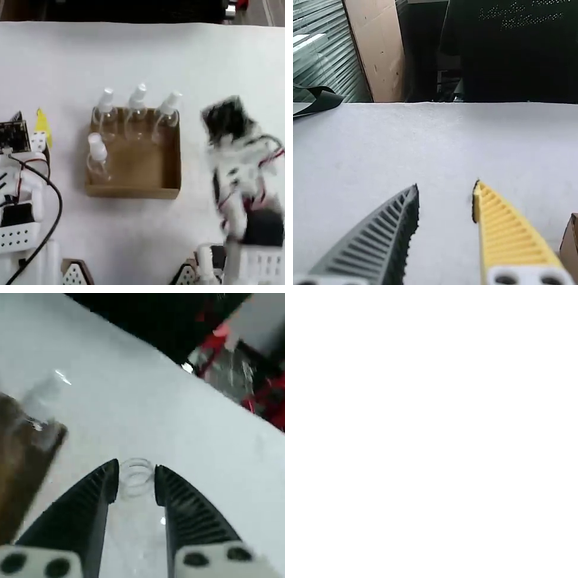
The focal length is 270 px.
Which object lies further away from the lens, the spot at (x=101, y=426) or the spot at (x=6, y=565)?
a: the spot at (x=6, y=565)
b: the spot at (x=101, y=426)
b
So how far away from us is the spot at (x=265, y=303) in this picture?
a: 86.6 cm
b: 123.3 cm
c: 250.1 cm
d: 175.6 cm
d
How far do you reckon the spot at (x=101, y=426) is from the spot at (x=109, y=445)?
a: 14.2 cm
b: 4.8 cm
c: 2.8 cm
d: 8.3 cm
c
What is the depth value of the spot at (x=109, y=445)?
a: 16.5 cm
b: 34.4 cm
c: 71.6 cm
b
What's the z-distance of the spot at (x=114, y=517) from the camera?
a: 30.6 cm
b: 123.8 cm
c: 61.5 cm
d: 249.1 cm
a
Depth estimate for the spot at (x=22, y=389), please.
a: 33.2 cm
b: 67.5 cm
c: 16.4 cm
d: 137.1 cm
a
